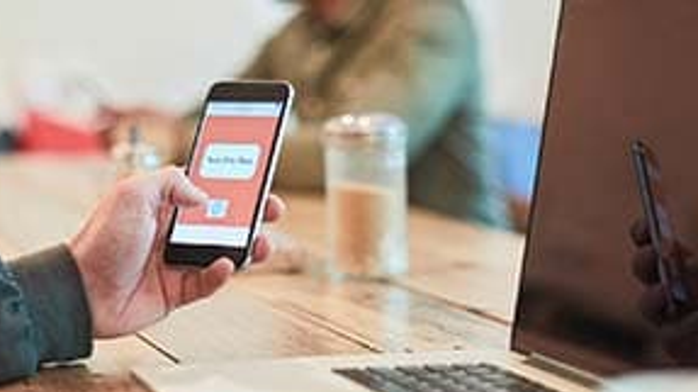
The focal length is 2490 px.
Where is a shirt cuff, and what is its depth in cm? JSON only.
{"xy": [57, 303], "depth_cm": 158.1}
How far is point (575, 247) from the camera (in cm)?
159.8
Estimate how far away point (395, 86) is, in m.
2.747
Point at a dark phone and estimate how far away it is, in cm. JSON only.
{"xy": [229, 171], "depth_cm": 170.4}
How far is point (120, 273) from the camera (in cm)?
163.0
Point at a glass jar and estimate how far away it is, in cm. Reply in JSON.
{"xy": [366, 196], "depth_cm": 205.4}
